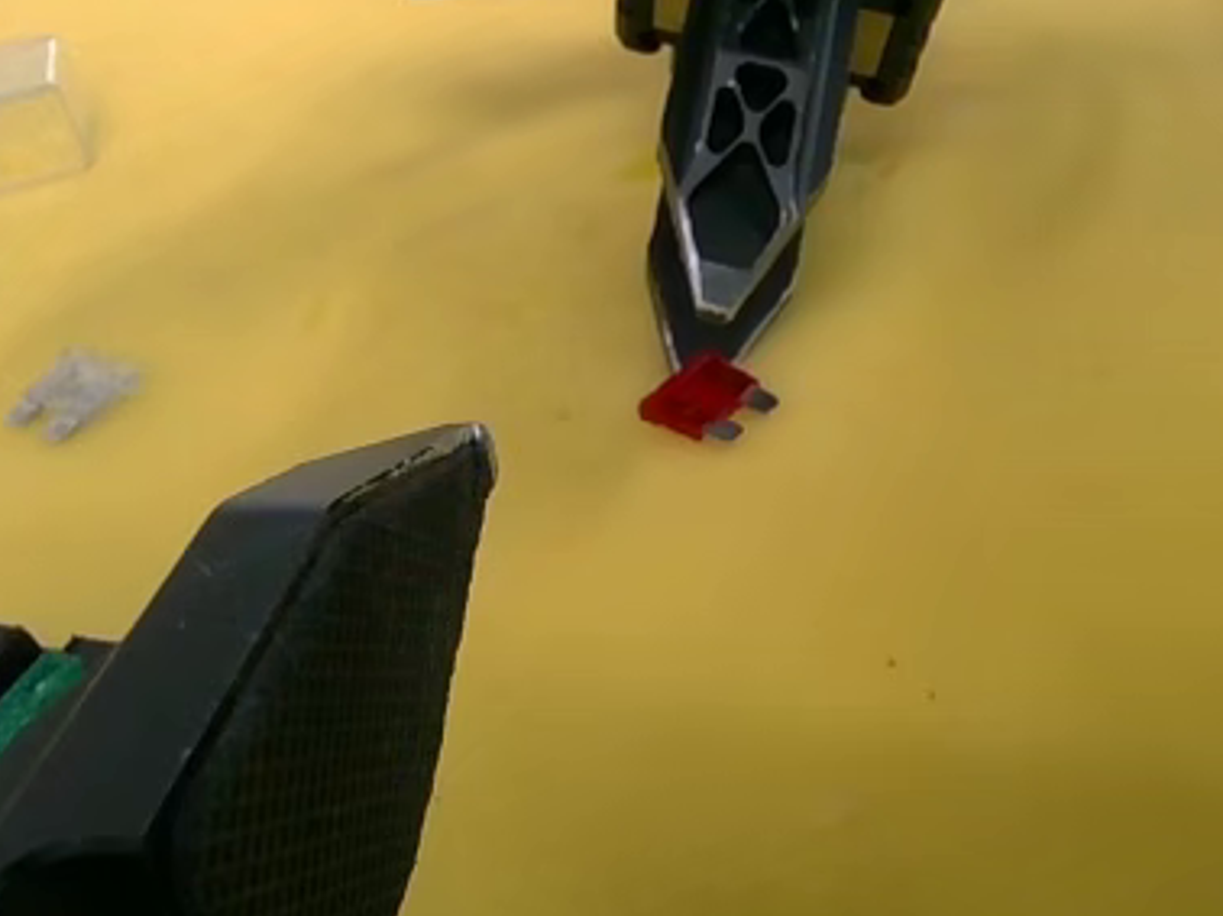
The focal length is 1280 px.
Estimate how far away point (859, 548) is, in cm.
19.2
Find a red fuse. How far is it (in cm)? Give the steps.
Position in the image: (694, 402)
Opposite edges: (677, 428), (745, 373)
Span in the image = sqrt((745 - 677)^2 + (428 - 373)^2) = 87 px
True span: about 1.6 cm
Distance = focal length * true span / span in the image = 1280 * 1.6 / 87 = 23.5 cm
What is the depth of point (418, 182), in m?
0.295
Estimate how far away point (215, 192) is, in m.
0.299
